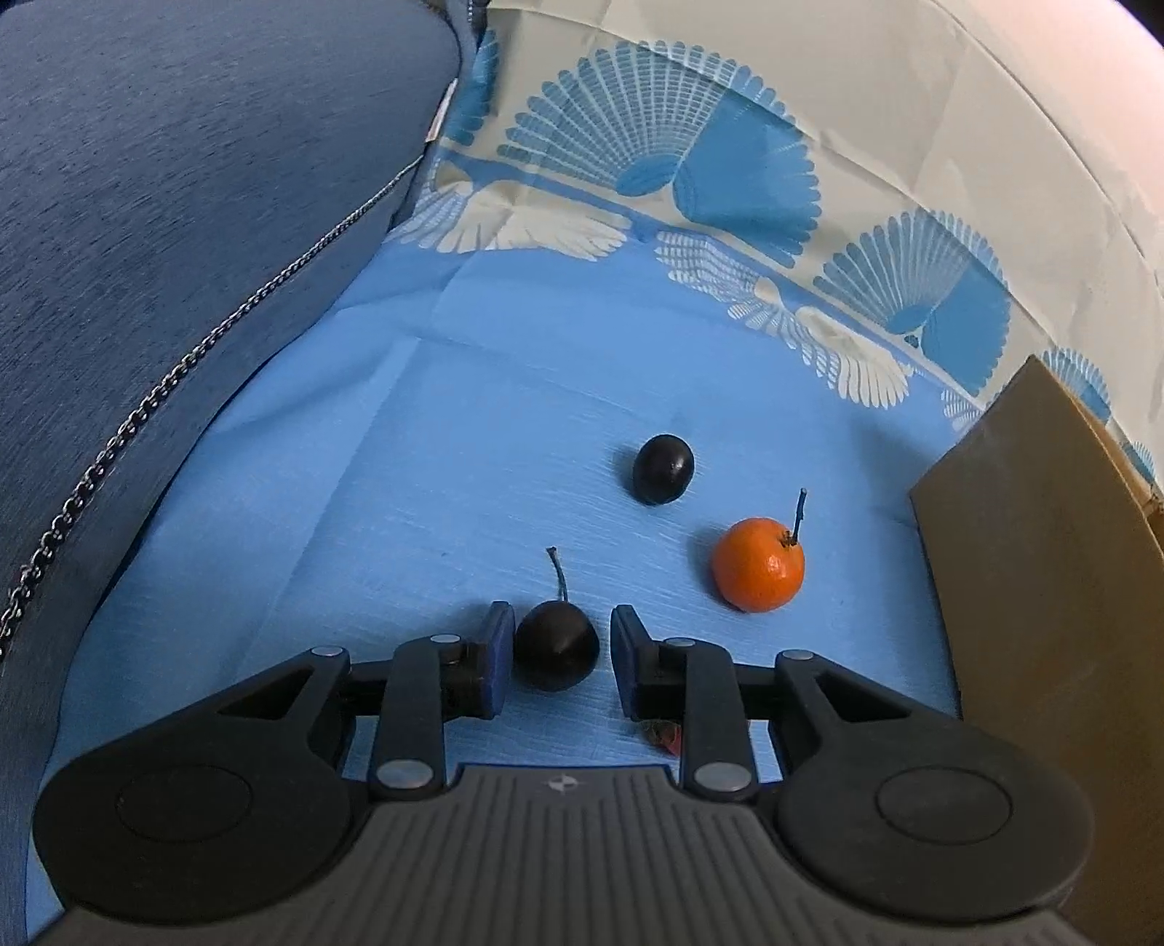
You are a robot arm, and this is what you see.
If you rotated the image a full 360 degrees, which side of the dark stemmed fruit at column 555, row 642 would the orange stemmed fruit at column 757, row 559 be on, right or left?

right

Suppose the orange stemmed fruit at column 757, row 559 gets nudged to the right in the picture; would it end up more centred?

no

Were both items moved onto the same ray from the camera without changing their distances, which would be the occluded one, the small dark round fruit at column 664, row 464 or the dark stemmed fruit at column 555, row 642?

the small dark round fruit

